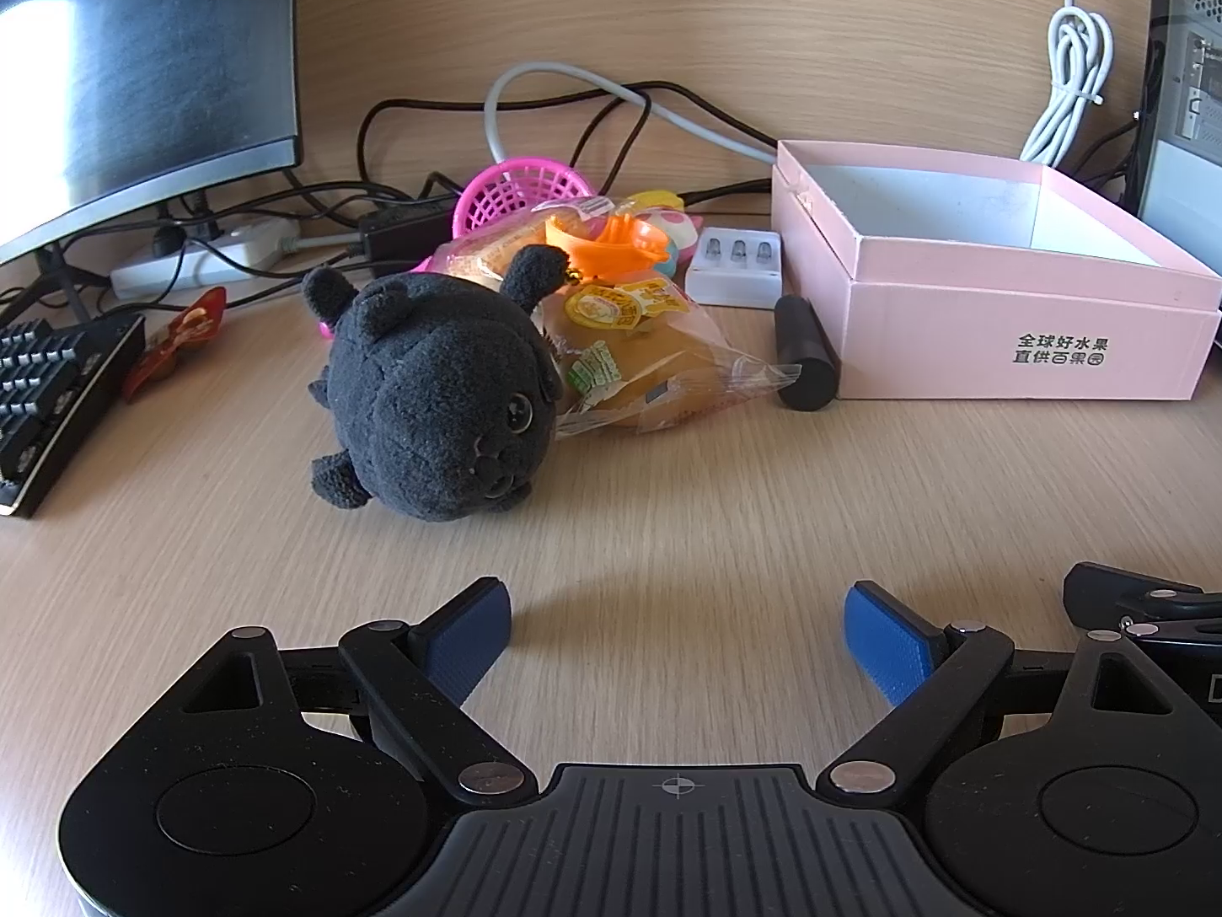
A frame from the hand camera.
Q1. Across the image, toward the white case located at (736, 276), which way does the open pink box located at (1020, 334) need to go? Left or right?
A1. left

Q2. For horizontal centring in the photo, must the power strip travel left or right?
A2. right

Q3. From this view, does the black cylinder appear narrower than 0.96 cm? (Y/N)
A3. N

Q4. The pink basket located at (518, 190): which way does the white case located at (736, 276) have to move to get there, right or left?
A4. left

